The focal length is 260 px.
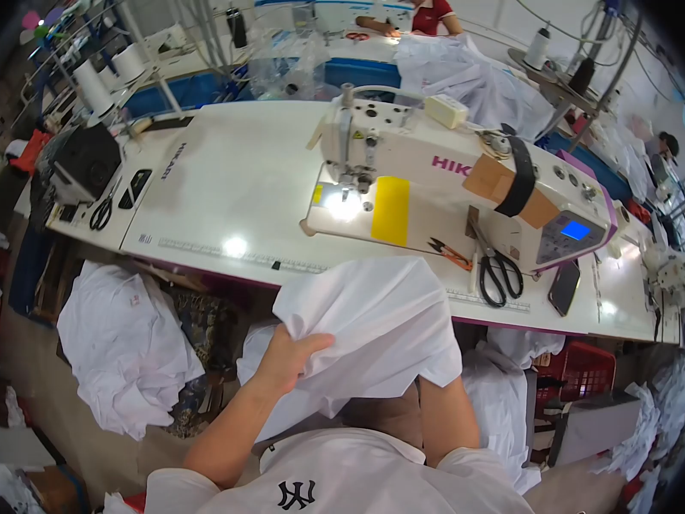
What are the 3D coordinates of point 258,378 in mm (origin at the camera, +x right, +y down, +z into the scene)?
(-116, 170, 326)

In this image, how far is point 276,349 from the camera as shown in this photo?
34.2 centimetres

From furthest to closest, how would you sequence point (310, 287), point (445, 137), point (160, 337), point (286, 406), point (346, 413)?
point (160, 337) → point (346, 413) → point (286, 406) → point (310, 287) → point (445, 137)

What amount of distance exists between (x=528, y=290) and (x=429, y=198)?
0.299 meters

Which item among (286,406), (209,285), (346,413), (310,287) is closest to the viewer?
(310,287)

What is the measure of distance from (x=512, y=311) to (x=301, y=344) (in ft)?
1.357

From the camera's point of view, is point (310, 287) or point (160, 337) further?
point (160, 337)

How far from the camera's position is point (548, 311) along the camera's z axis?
0.439 m

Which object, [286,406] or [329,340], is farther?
[286,406]

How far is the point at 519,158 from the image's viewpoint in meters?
0.298

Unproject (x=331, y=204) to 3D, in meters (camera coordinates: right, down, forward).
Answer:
(-0.023, -0.106, 0.526)

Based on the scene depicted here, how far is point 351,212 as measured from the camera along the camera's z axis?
517 millimetres

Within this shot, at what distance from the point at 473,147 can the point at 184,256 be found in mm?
562

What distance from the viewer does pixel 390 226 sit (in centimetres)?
50.5

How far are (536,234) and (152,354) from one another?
3.119 ft

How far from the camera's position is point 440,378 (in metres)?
0.354

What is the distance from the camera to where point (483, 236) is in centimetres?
49.1

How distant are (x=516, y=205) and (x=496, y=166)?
0.074 meters

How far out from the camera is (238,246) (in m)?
0.489

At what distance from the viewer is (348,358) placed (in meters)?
0.424

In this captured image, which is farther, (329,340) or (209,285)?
(209,285)

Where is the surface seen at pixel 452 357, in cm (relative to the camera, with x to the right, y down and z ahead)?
(17.9, 15.9, 37.4)

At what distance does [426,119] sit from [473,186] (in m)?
0.114
